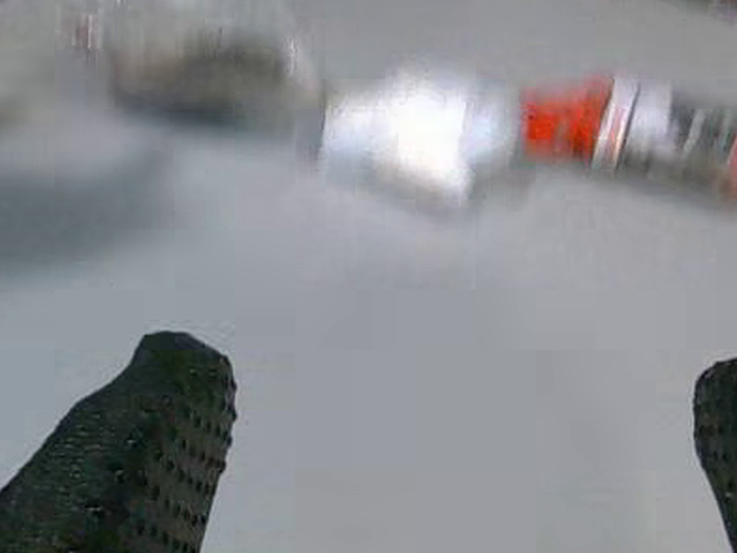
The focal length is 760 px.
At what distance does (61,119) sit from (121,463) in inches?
12.89

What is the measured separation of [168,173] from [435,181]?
0.11 metres

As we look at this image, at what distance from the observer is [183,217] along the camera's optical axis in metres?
0.29

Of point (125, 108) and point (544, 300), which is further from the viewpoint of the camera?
point (125, 108)

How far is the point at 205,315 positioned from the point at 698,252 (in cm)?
19.2

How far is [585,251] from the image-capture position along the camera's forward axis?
0.29 metres

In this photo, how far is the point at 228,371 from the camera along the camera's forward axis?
99 mm

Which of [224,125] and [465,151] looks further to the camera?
[224,125]

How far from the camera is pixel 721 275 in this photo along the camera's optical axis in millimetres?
285

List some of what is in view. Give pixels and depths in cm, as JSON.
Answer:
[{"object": "red wrapper", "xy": [653, 132], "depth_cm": 35.2}, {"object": "white wad", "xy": [418, 132], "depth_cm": 30.3}]

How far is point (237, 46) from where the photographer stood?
33.2cm

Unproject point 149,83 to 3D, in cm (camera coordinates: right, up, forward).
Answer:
(-8.9, 7.8, 32.2)

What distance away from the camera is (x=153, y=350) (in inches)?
3.50

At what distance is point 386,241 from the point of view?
0.29m

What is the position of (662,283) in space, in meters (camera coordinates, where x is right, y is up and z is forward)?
(0.110, -0.003, 0.278)

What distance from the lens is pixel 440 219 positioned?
0.30m

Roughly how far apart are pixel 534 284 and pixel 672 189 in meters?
0.11
